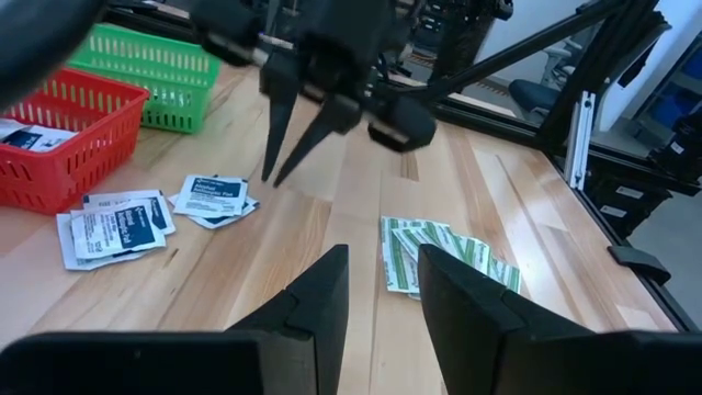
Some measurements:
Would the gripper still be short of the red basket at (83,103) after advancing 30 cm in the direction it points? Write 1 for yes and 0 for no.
0
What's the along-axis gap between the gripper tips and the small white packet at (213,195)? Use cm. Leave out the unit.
17.2
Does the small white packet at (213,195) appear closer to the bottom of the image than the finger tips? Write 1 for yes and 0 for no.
0
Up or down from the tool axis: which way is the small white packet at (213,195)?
down
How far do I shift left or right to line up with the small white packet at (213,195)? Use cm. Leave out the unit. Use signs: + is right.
-12.3
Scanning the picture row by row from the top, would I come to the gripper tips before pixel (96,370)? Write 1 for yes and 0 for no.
1
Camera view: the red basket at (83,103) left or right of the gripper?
left
